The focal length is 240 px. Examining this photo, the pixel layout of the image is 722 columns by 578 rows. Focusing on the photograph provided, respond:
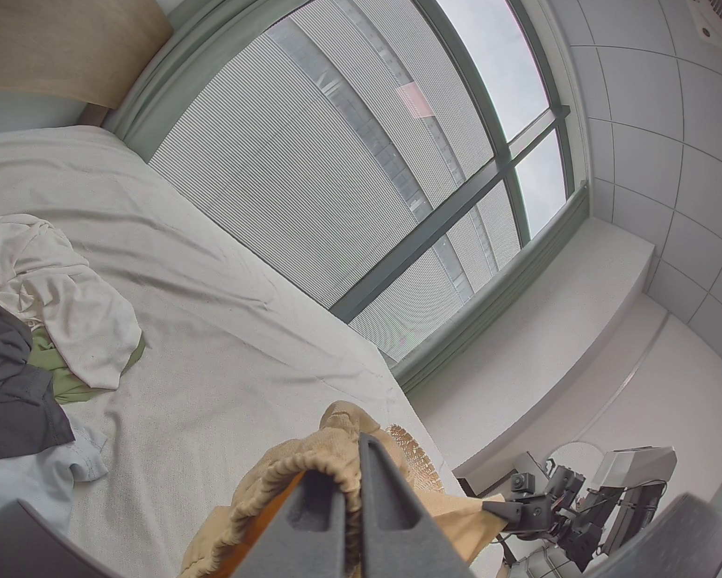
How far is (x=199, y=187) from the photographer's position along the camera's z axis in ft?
3.067

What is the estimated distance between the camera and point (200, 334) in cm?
41.1

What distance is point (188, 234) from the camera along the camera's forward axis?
653mm

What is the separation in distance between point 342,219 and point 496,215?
1176mm

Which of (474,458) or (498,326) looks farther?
(498,326)

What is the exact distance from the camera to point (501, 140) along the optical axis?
4.662ft

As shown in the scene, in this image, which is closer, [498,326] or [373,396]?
[373,396]

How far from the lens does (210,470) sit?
0.759 feet

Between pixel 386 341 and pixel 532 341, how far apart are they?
1.254 meters

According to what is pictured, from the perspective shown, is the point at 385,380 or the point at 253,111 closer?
the point at 253,111

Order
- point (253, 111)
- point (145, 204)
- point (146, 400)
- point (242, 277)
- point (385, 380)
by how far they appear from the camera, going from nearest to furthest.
point (146, 400)
point (145, 204)
point (242, 277)
point (253, 111)
point (385, 380)

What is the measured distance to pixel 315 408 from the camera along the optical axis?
0.544 m

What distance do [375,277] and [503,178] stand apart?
1.144 meters

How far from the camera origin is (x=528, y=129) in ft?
4.891

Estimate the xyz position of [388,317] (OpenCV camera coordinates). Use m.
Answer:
(0.190, 0.198, 1.678)

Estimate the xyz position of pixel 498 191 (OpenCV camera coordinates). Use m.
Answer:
(0.993, -0.712, 1.570)

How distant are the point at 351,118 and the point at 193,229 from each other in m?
0.918

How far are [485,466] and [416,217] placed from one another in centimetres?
226.4

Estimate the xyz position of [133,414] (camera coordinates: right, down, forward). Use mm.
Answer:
(-280, 150, 199)

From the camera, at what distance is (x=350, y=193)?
4.190 feet

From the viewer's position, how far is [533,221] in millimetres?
1861

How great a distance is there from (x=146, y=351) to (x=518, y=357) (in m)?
2.251

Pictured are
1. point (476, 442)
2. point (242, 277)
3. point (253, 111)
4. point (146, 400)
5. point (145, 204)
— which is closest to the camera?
point (146, 400)
